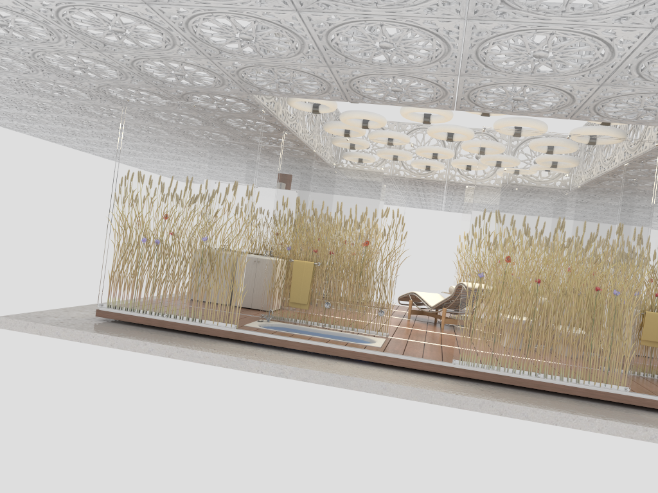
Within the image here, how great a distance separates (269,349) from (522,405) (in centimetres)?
280

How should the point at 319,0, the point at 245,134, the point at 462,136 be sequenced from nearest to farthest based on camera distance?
the point at 319,0, the point at 245,134, the point at 462,136

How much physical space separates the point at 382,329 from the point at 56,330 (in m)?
3.95

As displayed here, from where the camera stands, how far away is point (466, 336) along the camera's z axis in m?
6.17

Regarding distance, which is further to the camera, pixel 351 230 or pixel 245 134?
pixel 351 230

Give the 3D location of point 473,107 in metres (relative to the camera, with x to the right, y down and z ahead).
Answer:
(1.56, -1.51, 6.17)

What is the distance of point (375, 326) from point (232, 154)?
292 centimetres

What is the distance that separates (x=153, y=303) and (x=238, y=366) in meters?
1.59

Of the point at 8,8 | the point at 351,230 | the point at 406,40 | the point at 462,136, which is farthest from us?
the point at 462,136

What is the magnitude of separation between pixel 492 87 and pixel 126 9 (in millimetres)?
3303

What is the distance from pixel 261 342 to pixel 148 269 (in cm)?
165

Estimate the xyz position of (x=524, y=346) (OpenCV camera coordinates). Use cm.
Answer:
(207, 106, 606)

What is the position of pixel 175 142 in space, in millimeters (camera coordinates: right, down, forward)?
(-1852, -1249, 6856)

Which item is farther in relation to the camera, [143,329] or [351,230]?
[351,230]

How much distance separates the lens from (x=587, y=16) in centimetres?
368

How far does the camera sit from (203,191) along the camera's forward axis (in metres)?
6.78

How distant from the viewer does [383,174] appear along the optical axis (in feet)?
25.0

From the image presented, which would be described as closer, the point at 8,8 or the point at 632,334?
the point at 8,8

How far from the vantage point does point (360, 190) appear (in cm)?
769

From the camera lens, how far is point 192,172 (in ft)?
22.3

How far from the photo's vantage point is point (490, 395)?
18.7 ft

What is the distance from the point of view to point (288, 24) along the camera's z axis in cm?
448

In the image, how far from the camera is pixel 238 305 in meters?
6.67
